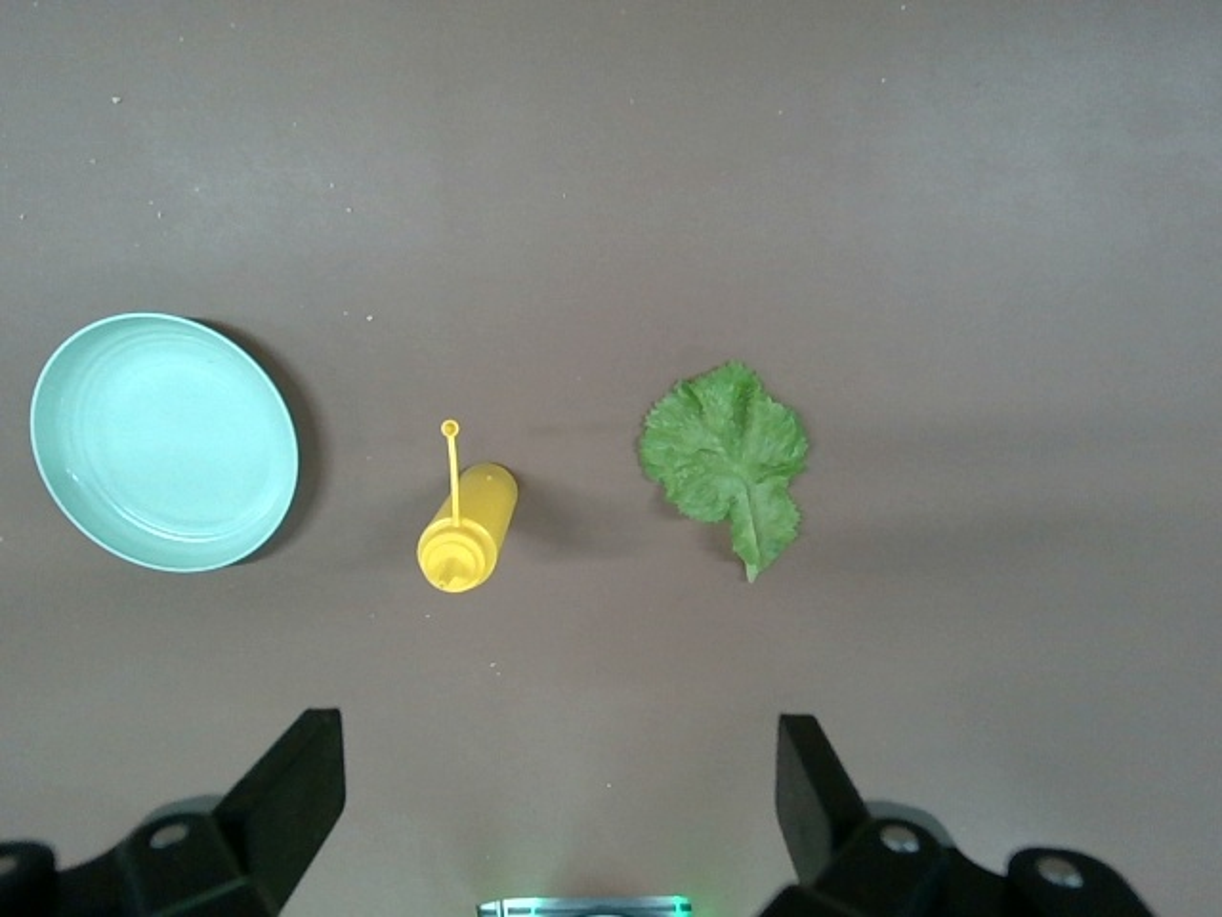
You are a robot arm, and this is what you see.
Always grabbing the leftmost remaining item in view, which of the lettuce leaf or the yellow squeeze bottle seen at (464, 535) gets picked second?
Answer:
The lettuce leaf.
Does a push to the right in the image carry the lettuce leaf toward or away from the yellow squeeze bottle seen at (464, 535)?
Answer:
Away from.
